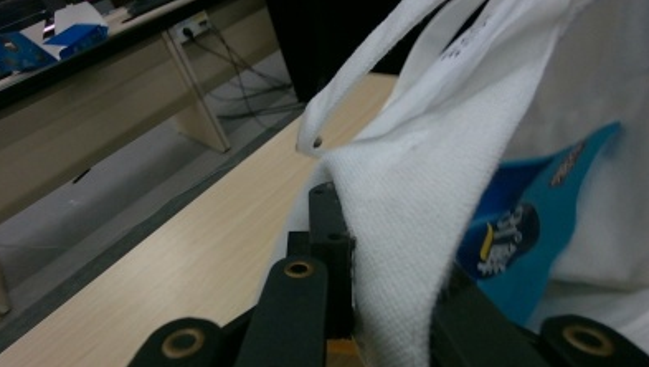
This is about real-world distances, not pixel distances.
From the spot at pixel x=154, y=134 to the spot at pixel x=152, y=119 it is 83 cm.
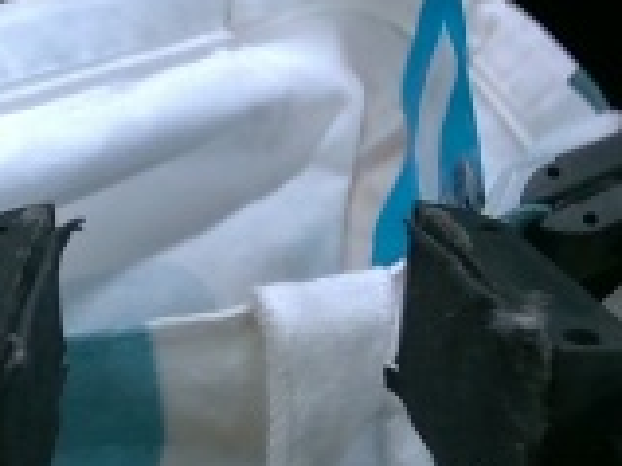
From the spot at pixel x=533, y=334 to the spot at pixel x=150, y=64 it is 21 cm.
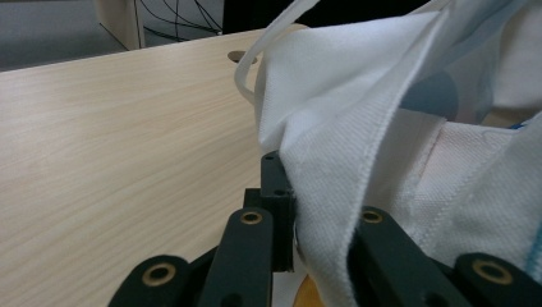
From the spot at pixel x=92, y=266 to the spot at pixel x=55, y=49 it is 190 cm.
